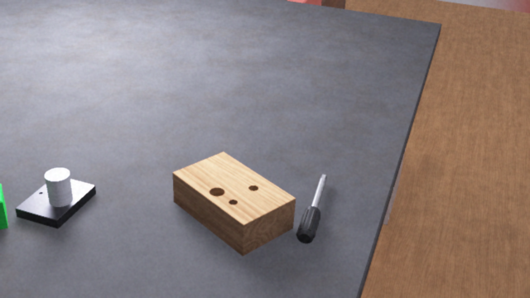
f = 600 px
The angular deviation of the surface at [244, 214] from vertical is 90°.
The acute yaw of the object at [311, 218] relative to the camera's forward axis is 13°.
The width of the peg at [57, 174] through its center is 3 cm.
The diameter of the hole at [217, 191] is 2 cm.
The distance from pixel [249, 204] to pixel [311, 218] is 8 cm.
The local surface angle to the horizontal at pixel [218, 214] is 90°.
